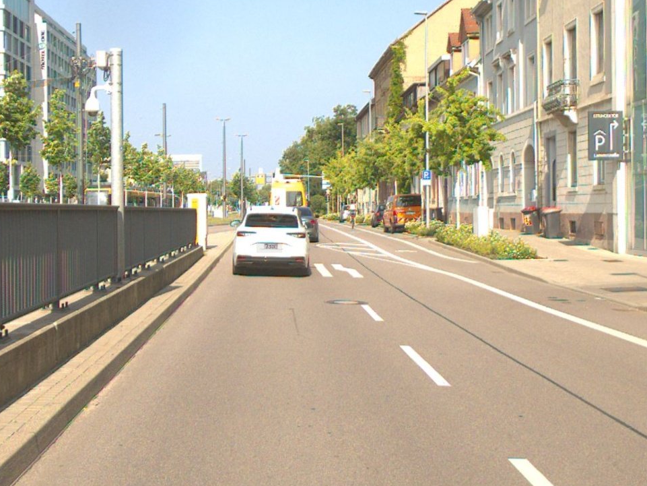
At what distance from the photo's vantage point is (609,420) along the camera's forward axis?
848cm

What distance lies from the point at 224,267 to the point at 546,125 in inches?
803

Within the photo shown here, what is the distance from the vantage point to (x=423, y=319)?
16435 mm

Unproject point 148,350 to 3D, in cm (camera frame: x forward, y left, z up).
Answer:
(1200, 193, -112)

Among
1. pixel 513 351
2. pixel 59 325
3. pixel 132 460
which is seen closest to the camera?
pixel 132 460

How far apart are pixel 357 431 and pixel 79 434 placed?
1949 millimetres

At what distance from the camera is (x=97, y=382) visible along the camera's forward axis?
8.98 metres

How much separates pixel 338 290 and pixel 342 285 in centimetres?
146

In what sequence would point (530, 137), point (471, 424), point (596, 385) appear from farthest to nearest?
point (530, 137), point (596, 385), point (471, 424)

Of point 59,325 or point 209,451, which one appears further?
point 59,325

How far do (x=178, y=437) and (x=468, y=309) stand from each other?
11540 millimetres

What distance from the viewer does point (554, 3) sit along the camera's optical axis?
42.8 meters

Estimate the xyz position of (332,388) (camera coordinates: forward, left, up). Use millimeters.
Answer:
(9684, -81, -1228)

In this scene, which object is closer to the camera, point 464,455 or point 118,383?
point 464,455

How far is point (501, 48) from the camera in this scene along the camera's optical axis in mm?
53161

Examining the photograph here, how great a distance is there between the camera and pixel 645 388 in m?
10.2

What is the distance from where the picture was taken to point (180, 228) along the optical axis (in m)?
25.0

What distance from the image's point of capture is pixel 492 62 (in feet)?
177

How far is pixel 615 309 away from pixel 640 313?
1061mm

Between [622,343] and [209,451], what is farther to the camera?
[622,343]

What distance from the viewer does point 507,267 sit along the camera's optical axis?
3069 cm

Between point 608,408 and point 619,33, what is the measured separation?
1113 inches

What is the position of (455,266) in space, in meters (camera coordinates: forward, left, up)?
(31.32, -3.79, -0.64)
